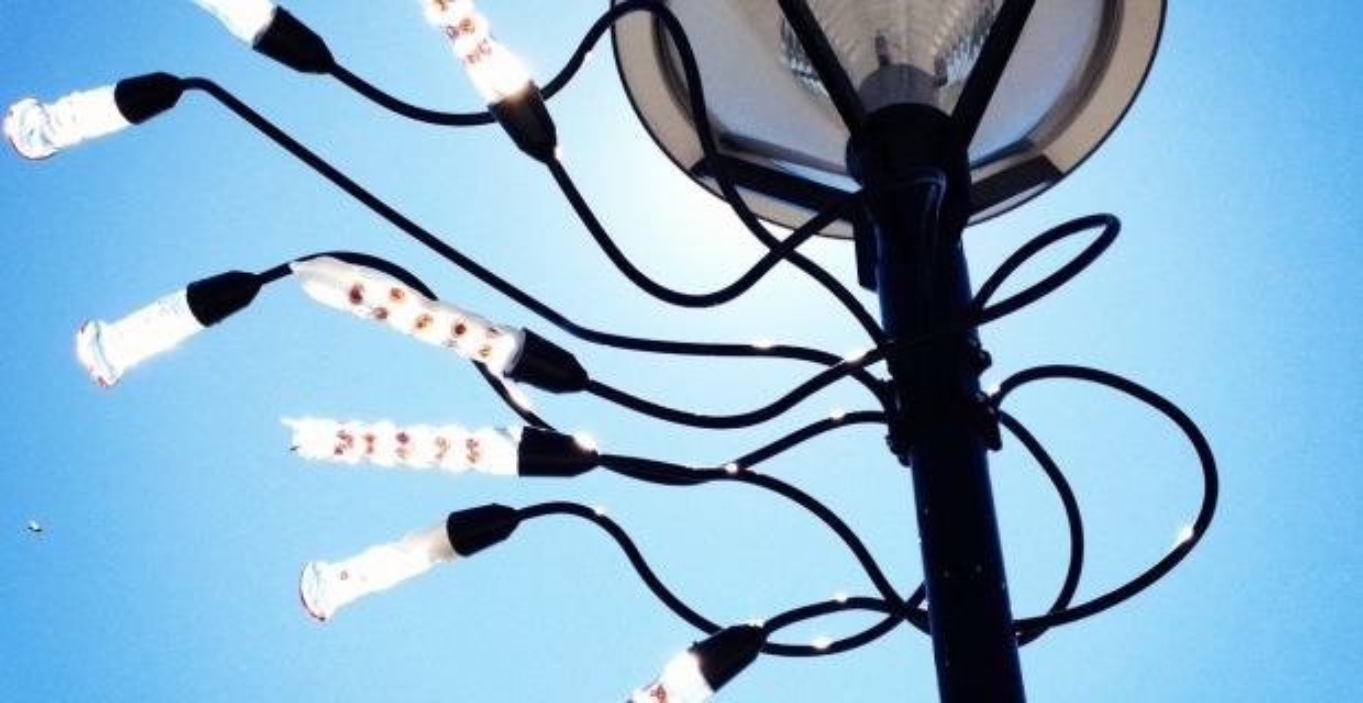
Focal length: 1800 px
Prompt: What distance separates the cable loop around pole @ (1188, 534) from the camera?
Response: 5.0 ft.

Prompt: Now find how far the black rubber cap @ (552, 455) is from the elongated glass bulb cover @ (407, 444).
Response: 0.4 ft.

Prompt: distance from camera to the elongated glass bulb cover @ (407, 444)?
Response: 5.0 ft.

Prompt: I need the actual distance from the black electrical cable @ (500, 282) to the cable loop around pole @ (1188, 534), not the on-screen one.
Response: 2.1 ft.

